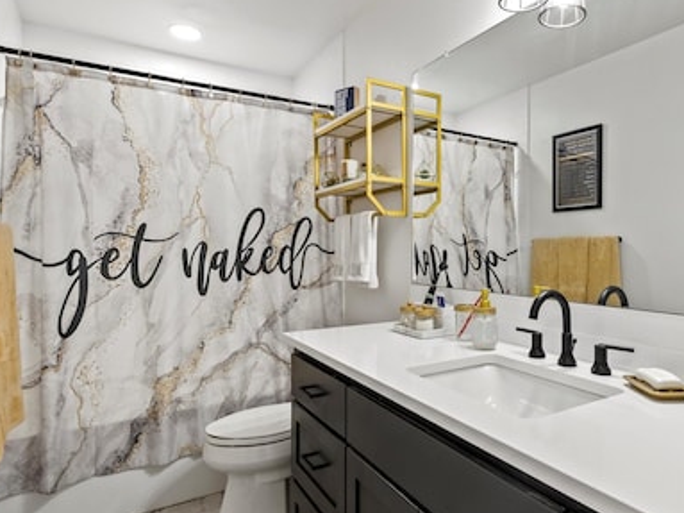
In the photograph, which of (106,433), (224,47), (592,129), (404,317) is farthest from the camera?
(224,47)

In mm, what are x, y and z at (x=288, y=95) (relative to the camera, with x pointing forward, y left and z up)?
(3428, 364, 1174)

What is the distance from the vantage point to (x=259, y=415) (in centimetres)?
223

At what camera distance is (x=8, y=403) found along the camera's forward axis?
1599mm

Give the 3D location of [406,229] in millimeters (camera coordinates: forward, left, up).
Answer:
(2054, -300, 122)

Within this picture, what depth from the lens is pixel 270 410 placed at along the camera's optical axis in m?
2.28

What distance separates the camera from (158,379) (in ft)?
7.46

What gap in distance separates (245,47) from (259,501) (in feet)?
8.19

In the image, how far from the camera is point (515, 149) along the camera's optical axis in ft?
4.75

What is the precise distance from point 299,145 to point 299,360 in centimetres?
128

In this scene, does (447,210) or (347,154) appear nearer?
(447,210)

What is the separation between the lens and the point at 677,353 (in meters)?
0.98

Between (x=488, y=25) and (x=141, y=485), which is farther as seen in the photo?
(x=141, y=485)

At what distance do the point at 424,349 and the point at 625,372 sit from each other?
1.93ft

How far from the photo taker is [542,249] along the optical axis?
1.37 meters

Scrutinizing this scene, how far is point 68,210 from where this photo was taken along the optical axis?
6.98 feet

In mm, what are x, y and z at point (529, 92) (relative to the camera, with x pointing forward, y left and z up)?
(1387, -599, 522)

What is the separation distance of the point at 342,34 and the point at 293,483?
2265 mm

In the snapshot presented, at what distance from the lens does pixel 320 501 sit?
56.3 inches

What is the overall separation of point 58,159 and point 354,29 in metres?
1.54

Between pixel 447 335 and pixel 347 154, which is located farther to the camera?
pixel 347 154

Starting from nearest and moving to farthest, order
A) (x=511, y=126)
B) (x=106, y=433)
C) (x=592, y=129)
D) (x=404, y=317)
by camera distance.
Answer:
1. (x=592, y=129)
2. (x=511, y=126)
3. (x=404, y=317)
4. (x=106, y=433)

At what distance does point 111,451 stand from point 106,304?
65 cm
